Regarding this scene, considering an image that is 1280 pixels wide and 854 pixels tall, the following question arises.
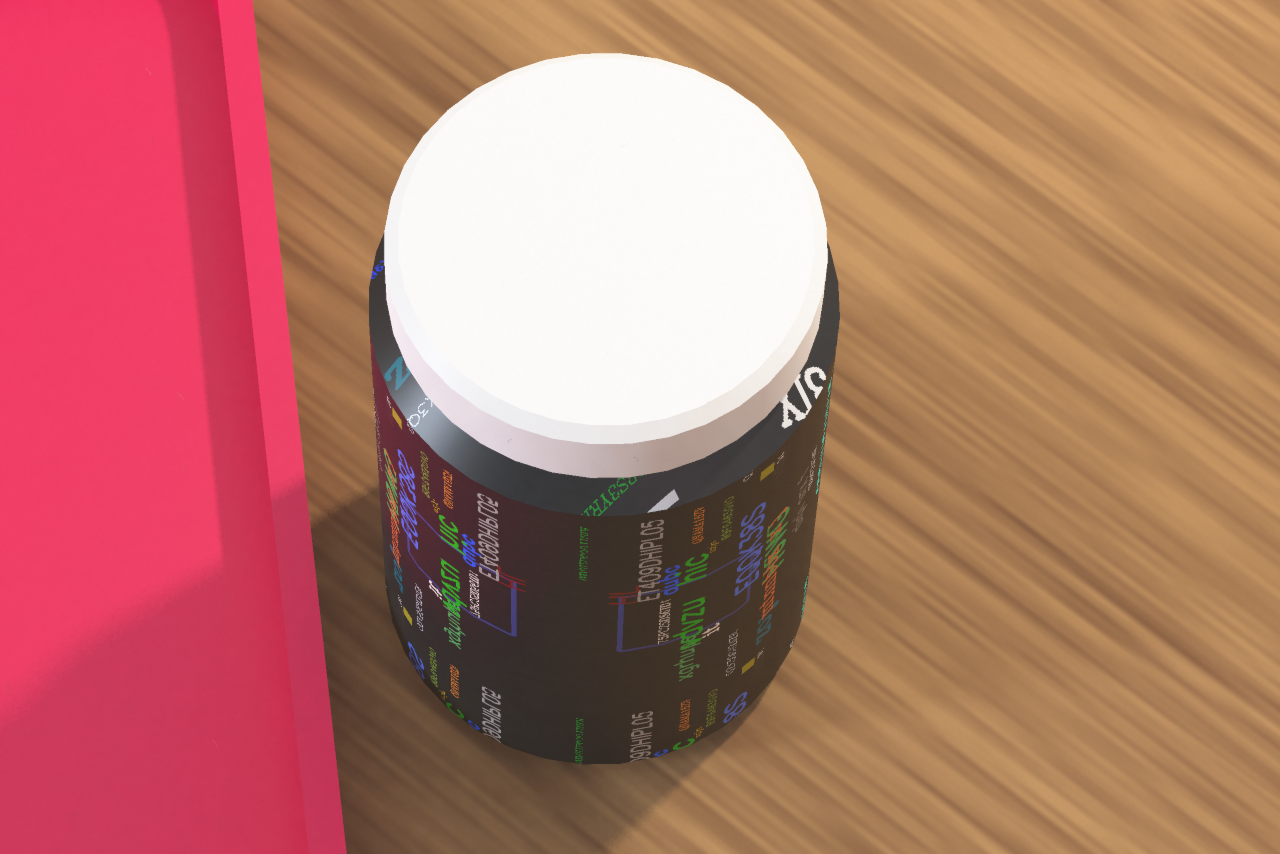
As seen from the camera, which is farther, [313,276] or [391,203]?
[313,276]

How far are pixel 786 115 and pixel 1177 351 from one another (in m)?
0.080

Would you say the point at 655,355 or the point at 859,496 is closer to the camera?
the point at 655,355

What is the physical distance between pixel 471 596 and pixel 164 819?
0.248 ft

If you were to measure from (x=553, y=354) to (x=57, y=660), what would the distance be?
0.142 m

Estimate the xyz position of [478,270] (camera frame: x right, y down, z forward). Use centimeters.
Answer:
(-2.3, -2.2, 71.2)

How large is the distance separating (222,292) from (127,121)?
37mm

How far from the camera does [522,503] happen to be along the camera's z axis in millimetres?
719

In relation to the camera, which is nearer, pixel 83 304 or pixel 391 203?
pixel 391 203

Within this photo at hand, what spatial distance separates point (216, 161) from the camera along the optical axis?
85.3 cm

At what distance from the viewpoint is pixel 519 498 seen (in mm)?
718

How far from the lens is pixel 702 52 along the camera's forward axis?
0.868 metres

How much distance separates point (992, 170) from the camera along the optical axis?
0.859m

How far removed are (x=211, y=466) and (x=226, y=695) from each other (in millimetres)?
41

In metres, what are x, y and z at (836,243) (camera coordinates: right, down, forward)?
(0.034, -0.031, 0.852)

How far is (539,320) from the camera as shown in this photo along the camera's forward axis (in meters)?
0.709

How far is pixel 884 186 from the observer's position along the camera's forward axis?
85.7 cm

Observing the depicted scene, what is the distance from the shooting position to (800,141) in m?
0.861

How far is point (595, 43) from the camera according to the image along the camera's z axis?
34.19 inches

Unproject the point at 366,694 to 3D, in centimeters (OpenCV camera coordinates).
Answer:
(-4.5, 4.4, 81.3)

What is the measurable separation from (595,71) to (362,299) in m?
0.129
